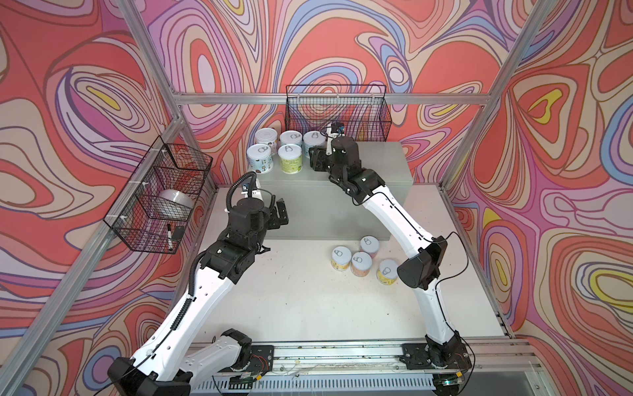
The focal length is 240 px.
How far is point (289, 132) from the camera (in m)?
0.827
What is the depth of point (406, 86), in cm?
92.4
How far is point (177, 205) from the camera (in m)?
0.717
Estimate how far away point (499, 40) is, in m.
0.805
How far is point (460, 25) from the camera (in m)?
0.775
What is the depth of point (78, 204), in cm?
56.3
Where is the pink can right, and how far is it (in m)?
(368, 244), 0.953 m
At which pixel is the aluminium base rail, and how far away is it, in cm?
(487, 355), 77.1 cm
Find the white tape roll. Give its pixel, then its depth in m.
(172, 203), 0.707 m
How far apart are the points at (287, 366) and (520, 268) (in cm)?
81.6
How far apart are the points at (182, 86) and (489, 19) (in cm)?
105.8
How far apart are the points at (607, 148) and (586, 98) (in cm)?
14.6
